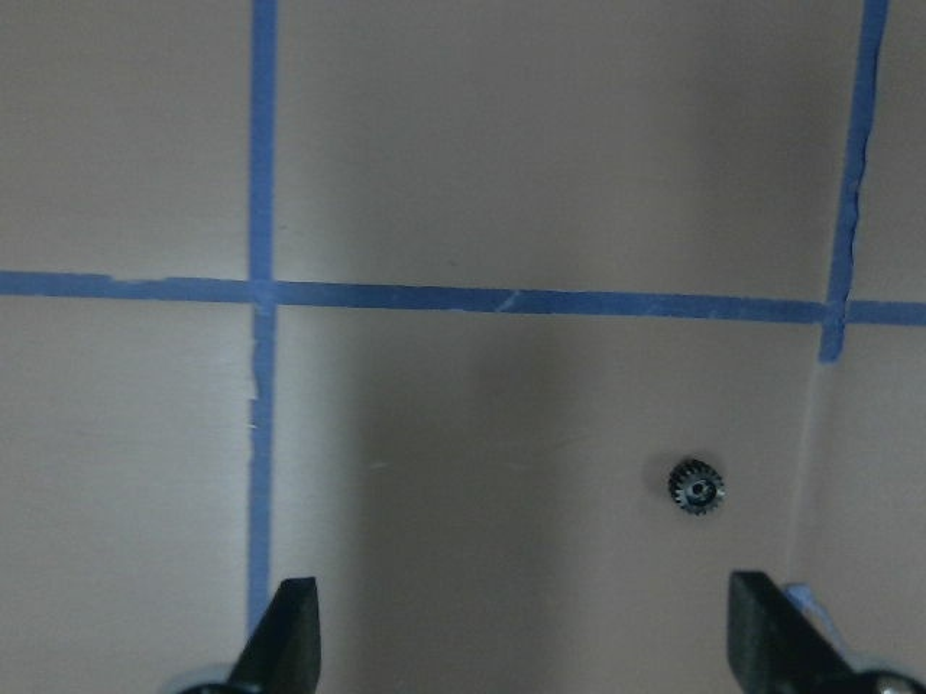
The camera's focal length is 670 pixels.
**Tell me the distance from the viewpoint to the small dark toothed bearing gear.**
0.295m

**Compute the lateral displacement of the small dark toothed bearing gear from the center of the fingertips.**
0.088m right

